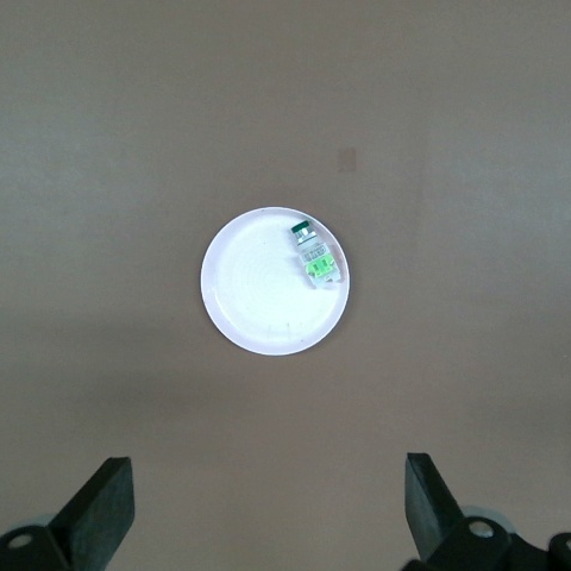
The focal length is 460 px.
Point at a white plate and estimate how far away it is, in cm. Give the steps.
Location: (273, 287)
Endpoints: (200, 281), (350, 281)
Span in the image = 350 − 200 = 150 px
True span ≈ 18.7 cm
Distance = focal length × true span / span in the image = 460 × 18.7 / 150 = 57.3 cm
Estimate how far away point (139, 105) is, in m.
0.571
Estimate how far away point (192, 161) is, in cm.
57.7
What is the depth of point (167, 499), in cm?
61.6
